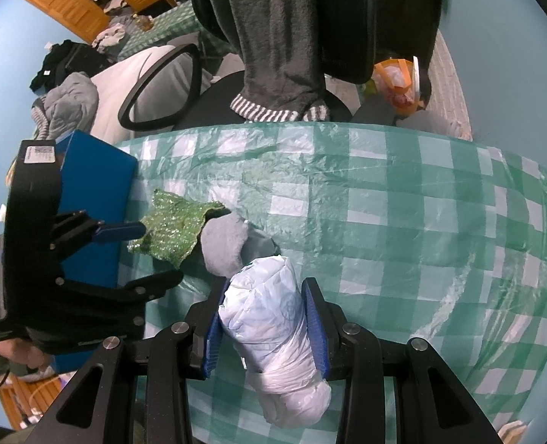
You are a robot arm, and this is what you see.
**Question:** Tell me how far into the scene point 344,44 sits, measured from the camera. Answer in millimetres. Reply in plain English.
**Answer:** Roughly 292 millimetres from the viewpoint.

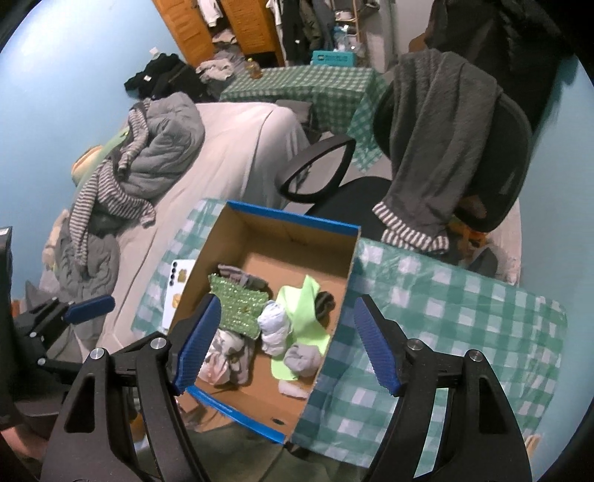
**Question:** Tell me how far into the scene point 281,255 sits, measured from the camera. Answer in millimetres. Reply in plain English.
**Answer:** Roughly 432 millimetres from the viewpoint.

